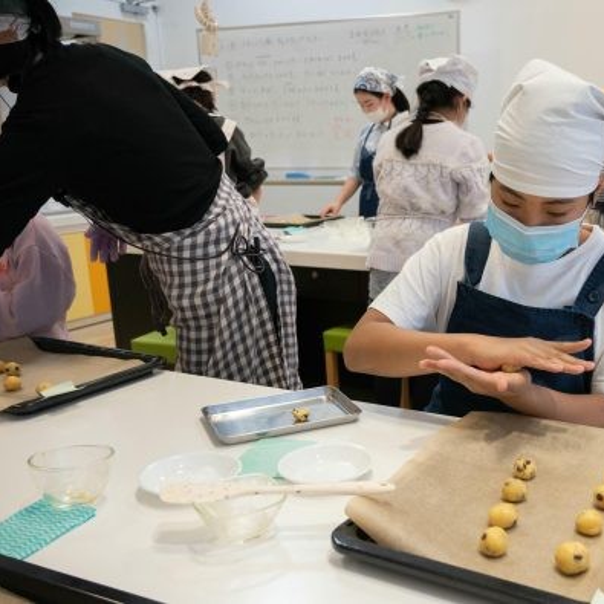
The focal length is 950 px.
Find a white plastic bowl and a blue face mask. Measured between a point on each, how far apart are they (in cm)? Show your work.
White plastic bowl: pixel (188, 470), depth ≈ 131.4 cm
Blue face mask: pixel (531, 237), depth ≈ 142.3 cm
Gap across the image ≈ 58.9 cm
Depth gap = 142.3 − 131.4 = 10.9 cm
Distance = √(gap across the image² + depth gap²) = √(58.9² + 10.9²) = 59.9 cm
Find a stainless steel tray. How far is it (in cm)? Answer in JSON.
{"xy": [279, 415], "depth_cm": 149.2}
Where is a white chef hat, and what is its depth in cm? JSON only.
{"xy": [561, 133], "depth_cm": 136.0}
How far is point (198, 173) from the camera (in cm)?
177.2
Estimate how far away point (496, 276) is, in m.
1.533
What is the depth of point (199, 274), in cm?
180.3
